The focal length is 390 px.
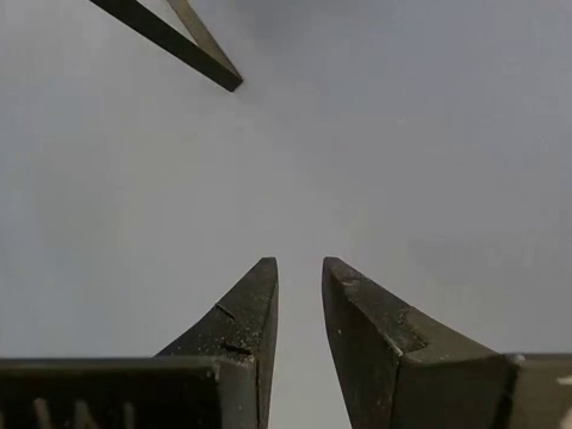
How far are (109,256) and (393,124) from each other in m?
0.221

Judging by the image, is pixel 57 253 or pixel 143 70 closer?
pixel 143 70

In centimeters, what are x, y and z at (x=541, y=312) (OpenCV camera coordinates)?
(11.5, 4.4, 17.8)

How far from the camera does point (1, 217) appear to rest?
34.2cm

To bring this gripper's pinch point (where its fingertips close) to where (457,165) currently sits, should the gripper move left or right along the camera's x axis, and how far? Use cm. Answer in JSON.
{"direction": "right", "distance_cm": 7.8}

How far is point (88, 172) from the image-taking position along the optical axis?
298mm

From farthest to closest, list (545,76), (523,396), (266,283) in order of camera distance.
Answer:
(545,76)
(266,283)
(523,396)

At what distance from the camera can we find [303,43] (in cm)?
22.9

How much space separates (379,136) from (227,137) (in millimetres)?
96

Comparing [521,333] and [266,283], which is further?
[521,333]

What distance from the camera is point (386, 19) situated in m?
0.210

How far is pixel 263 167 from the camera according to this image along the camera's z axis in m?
0.236

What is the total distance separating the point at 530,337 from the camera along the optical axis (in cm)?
17.9

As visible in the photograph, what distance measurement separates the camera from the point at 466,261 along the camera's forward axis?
191 millimetres

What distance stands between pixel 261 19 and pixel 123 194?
15.6 cm

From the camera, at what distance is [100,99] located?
29.6 cm

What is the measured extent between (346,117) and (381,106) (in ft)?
0.065

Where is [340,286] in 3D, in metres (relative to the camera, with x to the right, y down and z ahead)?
(0.012, 0.016, 0.085)

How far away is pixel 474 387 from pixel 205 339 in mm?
40

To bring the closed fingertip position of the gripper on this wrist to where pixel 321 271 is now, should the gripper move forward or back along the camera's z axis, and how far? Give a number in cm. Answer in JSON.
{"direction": "forward", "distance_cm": 11.0}

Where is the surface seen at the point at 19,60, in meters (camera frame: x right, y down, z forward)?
(-0.242, -0.140, 0.340)

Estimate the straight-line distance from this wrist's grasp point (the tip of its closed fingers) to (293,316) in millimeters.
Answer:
123

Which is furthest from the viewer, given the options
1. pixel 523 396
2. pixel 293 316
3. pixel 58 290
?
pixel 58 290

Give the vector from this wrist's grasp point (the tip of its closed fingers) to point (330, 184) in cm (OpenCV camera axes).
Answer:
(1.8, -3.6, 11.0)

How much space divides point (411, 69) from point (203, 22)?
144 mm

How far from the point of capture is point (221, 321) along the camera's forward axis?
69mm
